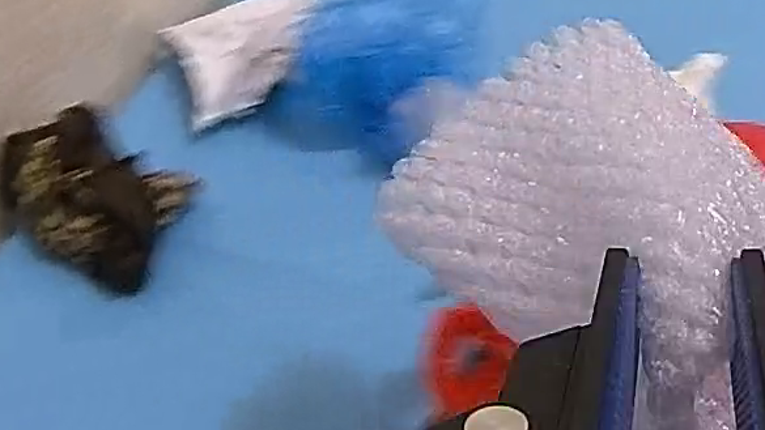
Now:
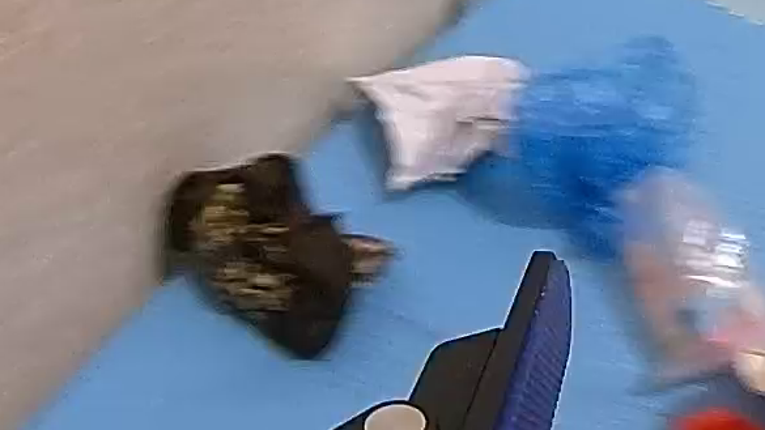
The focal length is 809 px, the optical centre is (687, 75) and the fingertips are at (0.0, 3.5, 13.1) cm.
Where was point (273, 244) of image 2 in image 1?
[82, 189]
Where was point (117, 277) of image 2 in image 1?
out of view
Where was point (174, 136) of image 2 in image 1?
out of view
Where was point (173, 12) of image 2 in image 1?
out of view
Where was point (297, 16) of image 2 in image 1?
out of view
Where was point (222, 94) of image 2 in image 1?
[41, 57]
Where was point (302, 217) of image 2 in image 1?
[104, 160]
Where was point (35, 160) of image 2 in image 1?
out of view
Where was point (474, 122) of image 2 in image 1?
[266, 55]
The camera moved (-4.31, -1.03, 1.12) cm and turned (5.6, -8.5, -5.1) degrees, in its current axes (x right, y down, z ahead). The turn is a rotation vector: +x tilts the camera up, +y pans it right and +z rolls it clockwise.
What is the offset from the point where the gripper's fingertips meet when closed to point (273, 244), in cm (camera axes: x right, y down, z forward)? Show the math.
In image 1: (82, 189)
Lens distortion: too large to triangulate
Depth by eye ≈ 23.4 cm
Right of the camera ≈ -13.4 cm
Down from the camera ≈ 5.5 cm
Offset = (right, down, depth) − fingertips = (-13.4, 5.5, 23.4) − (0.0, 3.5, 13.1) = (-13.4, 2.0, 10.3) cm
Would the fingertips close on that exact spot? no
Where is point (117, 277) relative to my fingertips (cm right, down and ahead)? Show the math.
In image 1: out of view, so can't triangulate
Depth by eye ≈ 22.5 cm
Right of the camera ≈ -20.0 cm
Down from the camera ≈ 7.1 cm
Offset = (right, down, depth) − fingertips = (-20.0, 7.1, 22.5) − (0.0, 3.5, 13.1) = (-20.0, 3.6, 9.4) cm
Would the fingertips close on that exact spot? no
